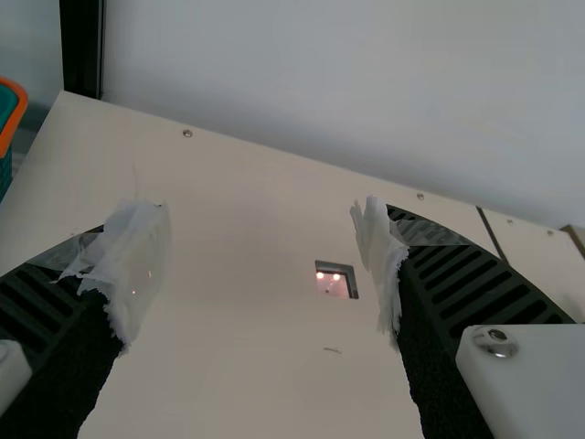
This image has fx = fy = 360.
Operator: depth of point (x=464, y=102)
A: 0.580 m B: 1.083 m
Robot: A
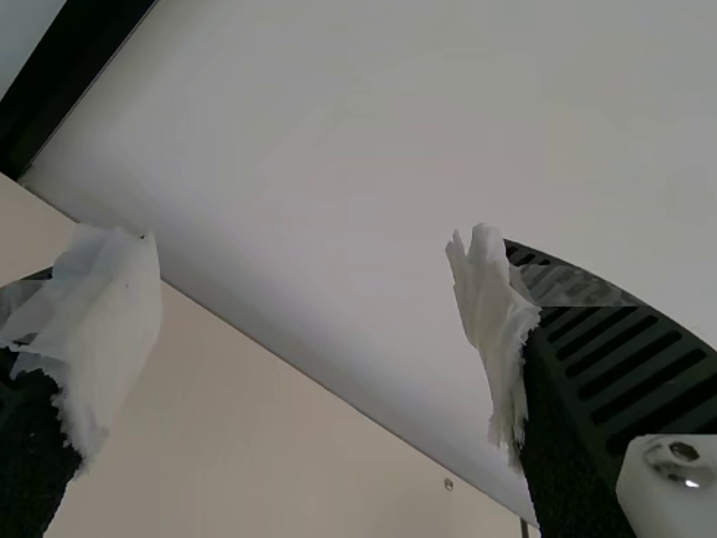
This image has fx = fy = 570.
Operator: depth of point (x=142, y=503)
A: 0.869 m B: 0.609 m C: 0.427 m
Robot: C
